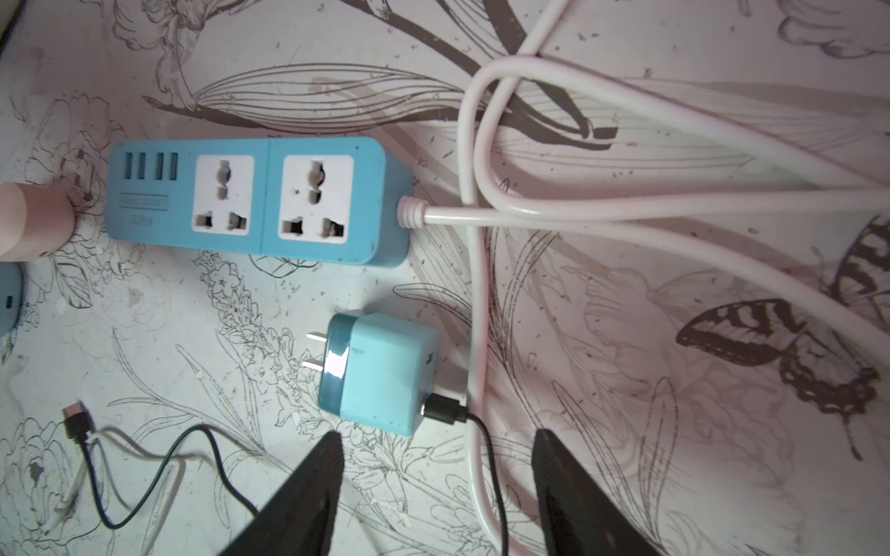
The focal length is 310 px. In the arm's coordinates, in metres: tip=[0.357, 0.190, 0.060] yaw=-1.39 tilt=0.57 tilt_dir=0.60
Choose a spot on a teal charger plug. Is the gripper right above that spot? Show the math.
Teal charger plug: pixel (378, 365)
Going straight down, the gripper lands at: (460, 407)
Offset right in the picture ≈ -0.032 m
Offset up in the picture ≈ 0.016 m
Picture right, in the arm's axes = (cos(yaw), sin(yaw)) = (cos(-1.39), sin(-1.39)) = (0.180, -0.984)
Picture up, in the arm's axes = (-sin(yaw), cos(yaw)) = (0.984, 0.180)
Move = offset right · picture right + offset up · picture up = -0.032 · (0.180, -0.984) + 0.016 · (0.984, 0.180) = (0.010, 0.034) m
Target = tip + move = (0.357, 0.190) + (0.010, 0.034) = (0.367, 0.224) m
Distance to move = √(0.010² + 0.034²) = 0.035 m
Lined up (within 0.02 m)? 0.035 ≥ 0.02, so no
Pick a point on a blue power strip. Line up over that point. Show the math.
Blue power strip: pixel (276, 198)
Going straight down, the gripper lands at: (460, 407)
Offset right in the picture ≈ -0.077 m
Offset up in the picture ≈ 0.082 m
Picture right, in the arm's axes = (cos(yaw), sin(yaw)) = (cos(-1.39), sin(-1.39)) = (0.180, -0.984)
Picture up, in the arm's axes = (-sin(yaw), cos(yaw)) = (0.984, 0.180)
Move = offset right · picture right + offset up · picture up = -0.077 · (0.180, -0.984) + 0.082 · (0.984, 0.180) = (0.067, 0.091) m
Target = tip + move = (0.357, 0.190) + (0.067, 0.091) = (0.424, 0.281) m
Distance to move = √(0.067² + 0.091²) = 0.113 m
Lined up before moving (within 0.02 m)? 0.113 ≥ 0.02, so no
